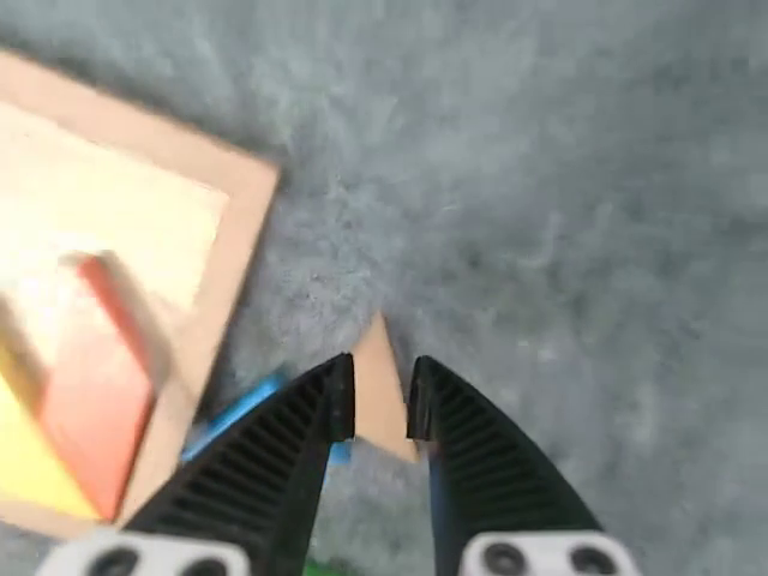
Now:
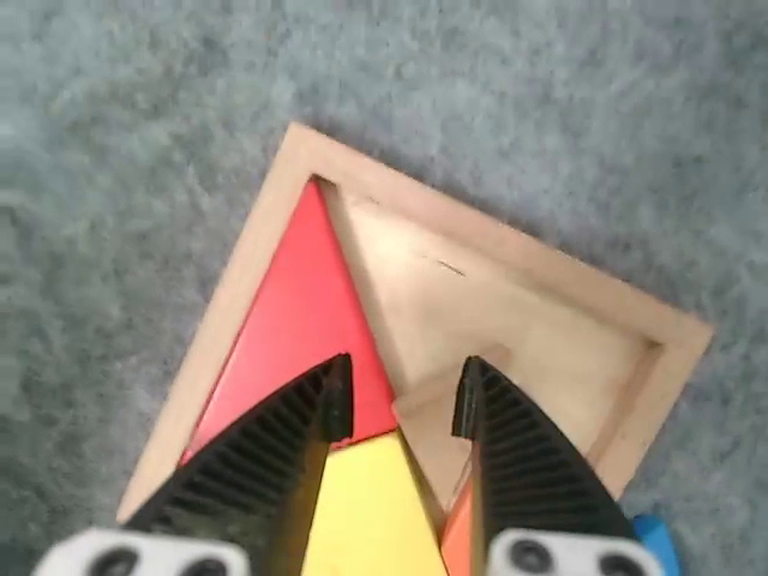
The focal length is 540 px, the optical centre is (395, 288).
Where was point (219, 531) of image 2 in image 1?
on the gripper
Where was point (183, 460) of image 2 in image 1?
out of view
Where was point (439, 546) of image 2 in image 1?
[39, 420]
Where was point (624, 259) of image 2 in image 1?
[197, 102]
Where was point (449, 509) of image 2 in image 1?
[45, 383]
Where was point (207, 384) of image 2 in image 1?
out of view
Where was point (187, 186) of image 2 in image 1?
out of view
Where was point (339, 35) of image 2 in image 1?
out of view
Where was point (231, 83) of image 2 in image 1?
out of view
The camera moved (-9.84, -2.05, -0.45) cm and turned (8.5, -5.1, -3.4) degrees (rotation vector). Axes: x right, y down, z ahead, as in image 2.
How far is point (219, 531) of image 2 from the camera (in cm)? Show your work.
Match in image 1: it moves with the camera, so can't triangulate
Depth by eye ≈ 7.9 cm
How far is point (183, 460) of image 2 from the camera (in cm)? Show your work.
Match in image 1: out of view, so can't triangulate
Depth by eye ≈ 15.2 cm
